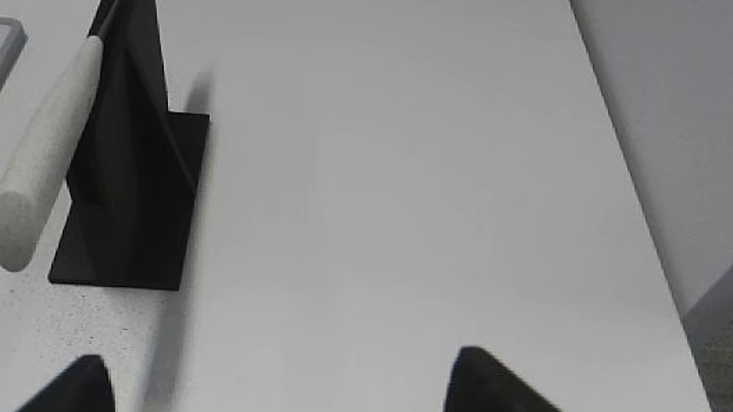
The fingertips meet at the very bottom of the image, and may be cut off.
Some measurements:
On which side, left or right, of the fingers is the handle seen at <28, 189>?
left
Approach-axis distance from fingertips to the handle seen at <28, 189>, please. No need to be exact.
0.15 metres
